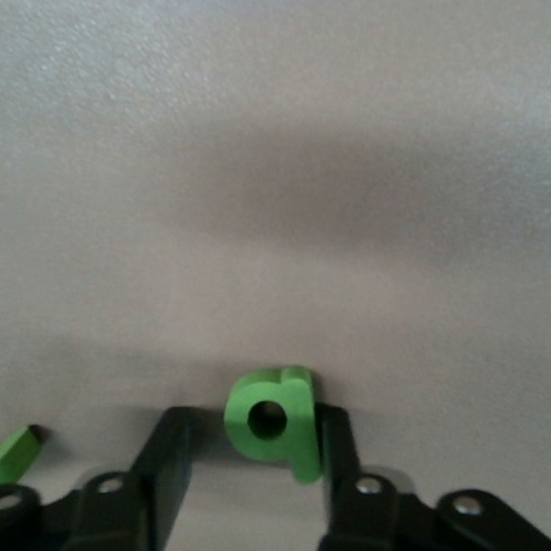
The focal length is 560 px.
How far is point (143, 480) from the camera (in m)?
0.121
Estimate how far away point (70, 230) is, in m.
0.143
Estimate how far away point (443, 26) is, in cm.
13.2
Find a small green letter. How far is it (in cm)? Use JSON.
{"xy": [269, 416], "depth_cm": 15.5}
